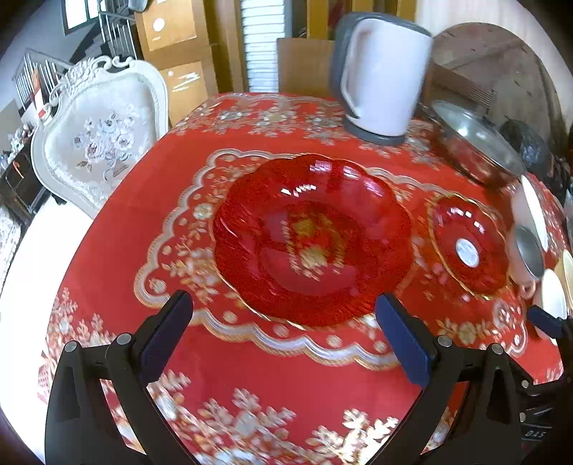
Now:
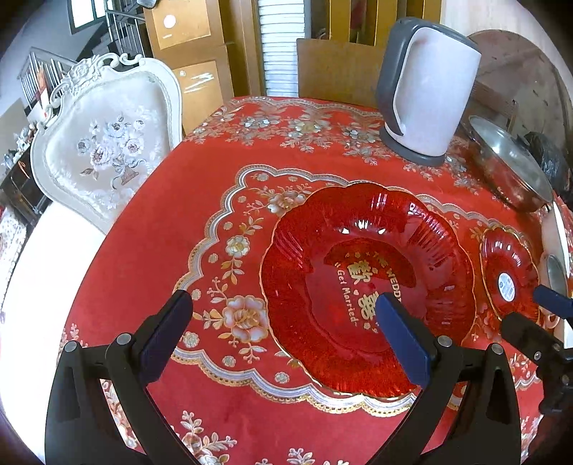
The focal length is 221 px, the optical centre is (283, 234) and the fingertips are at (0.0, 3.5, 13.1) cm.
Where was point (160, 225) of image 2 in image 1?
[142, 202]
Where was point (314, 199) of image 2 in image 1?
[262, 167]
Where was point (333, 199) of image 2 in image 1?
[280, 168]
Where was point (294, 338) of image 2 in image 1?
[241, 282]
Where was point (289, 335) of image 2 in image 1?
[237, 280]
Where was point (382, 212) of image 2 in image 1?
[324, 177]
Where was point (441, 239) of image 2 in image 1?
[379, 198]
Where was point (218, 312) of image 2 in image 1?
[182, 263]
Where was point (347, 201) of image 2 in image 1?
[292, 169]
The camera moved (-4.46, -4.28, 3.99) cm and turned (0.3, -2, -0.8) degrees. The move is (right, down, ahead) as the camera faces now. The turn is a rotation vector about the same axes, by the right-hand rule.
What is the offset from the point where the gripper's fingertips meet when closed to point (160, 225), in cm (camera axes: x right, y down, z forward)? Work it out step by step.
Match in image 1: (142, 202)
Lens distortion: too large to triangulate
Depth ≈ 26.0 cm
Right of the camera ≈ -16.2 cm
Down from the camera ≈ -1.1 cm
From the fingertips = (right, down, depth) − fingertips = (-16.2, -1.1, 26.0) − (0.0, 3.5, 13.1) = (-16.2, -4.6, 12.9) cm
Is that point where the fingertips would close? no
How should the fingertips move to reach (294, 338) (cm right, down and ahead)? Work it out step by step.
Match in image 1: (241, 282)
Lens distortion: too large to triangulate
Depth ≈ 14.7 cm
Right of the camera ≈ 0.8 cm
Down from the camera ≈ 7.5 cm
From the fingertips = (right, down, depth) − fingertips = (0.8, 7.5, 14.7) − (0.0, 3.5, 13.1) = (0.8, 4.0, 1.6) cm
Is that point where the fingertips would close? no
